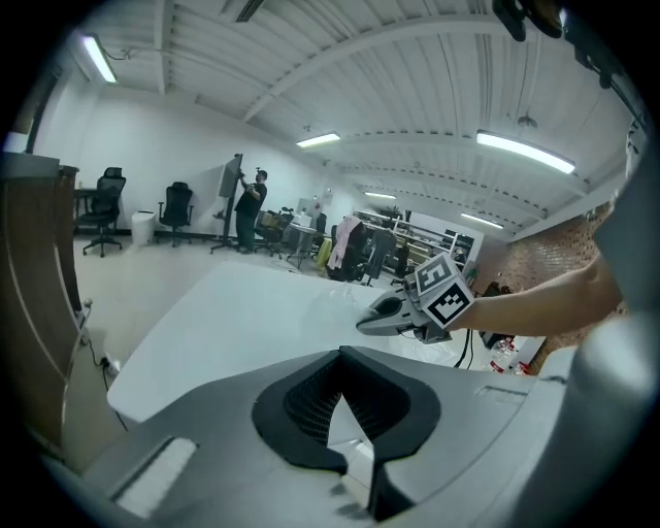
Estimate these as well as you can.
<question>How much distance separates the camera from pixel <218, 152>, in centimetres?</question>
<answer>223.9 centimetres</answer>
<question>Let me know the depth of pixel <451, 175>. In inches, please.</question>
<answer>97.7 inches</answer>
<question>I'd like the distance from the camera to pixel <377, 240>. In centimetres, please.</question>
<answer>276.5 centimetres</answer>
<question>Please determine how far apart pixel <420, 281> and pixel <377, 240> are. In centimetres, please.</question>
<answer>268.7 centimetres</answer>
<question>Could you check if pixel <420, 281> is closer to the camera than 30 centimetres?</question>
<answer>yep</answer>
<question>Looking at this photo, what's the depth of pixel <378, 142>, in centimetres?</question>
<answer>223.9 centimetres</answer>
